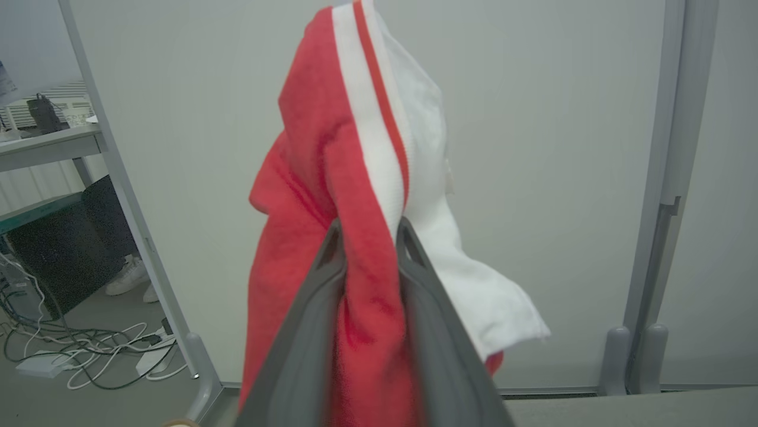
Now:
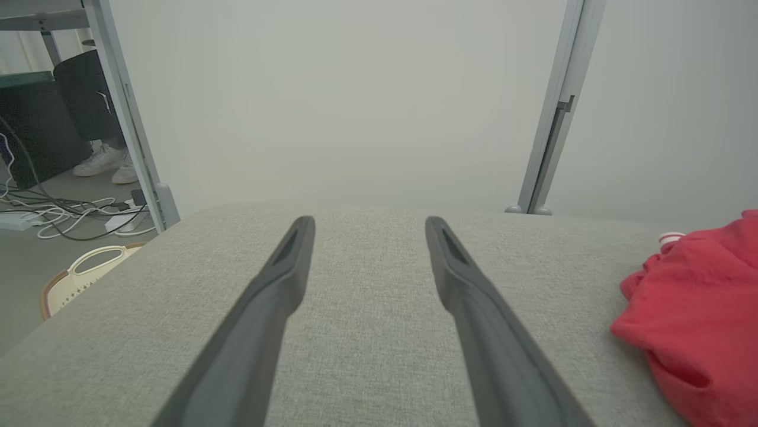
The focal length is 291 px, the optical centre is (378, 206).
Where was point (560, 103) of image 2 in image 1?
[663, 205]
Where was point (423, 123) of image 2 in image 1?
[491, 247]
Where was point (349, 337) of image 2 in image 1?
out of view
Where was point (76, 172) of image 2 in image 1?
[107, 291]
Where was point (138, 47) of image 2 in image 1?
[157, 200]
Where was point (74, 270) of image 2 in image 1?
out of view
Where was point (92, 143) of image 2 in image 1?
[123, 258]
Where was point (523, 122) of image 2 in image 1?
[620, 232]
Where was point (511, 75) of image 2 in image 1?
[597, 182]
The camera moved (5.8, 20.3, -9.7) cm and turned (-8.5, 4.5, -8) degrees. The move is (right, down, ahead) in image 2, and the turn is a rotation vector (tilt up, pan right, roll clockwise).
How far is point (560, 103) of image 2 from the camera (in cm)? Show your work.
Match in image 1: (663, 205)
Lens distortion: too large to triangulate
Depth by eye ≈ 60.3 cm
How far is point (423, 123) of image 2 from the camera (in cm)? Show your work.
Match in image 1: (491, 247)
Lens distortion: small
Corrected for the turn = (491, 247) rotated by (8.5, -4.5, 8) degrees = (461, 216)
Shift in y = 216 - 123 = 93 px
Pixels from centre = 216 - 206 = 10 px
Depth = (focal length × move down - pixels from centre × move ahead) / shift = (291 × 20.3 - 10 × (-9.7)) / 93 = (5907.3 - (-97)) / 93 = 6004.3 / 93 = 64.6 cm
